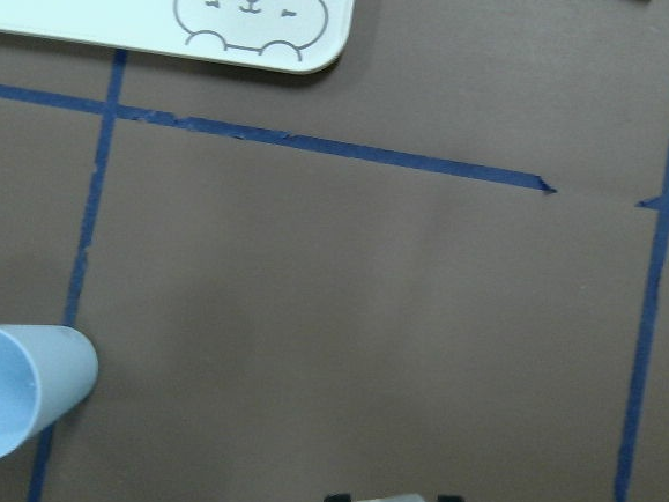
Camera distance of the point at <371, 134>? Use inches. 14.7 in
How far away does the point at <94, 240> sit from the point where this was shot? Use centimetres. 39.2 cm
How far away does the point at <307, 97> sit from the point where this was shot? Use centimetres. 37.8 cm
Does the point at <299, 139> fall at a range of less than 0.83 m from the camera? yes
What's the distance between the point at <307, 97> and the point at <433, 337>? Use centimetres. 18.9 cm
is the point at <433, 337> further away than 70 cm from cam no
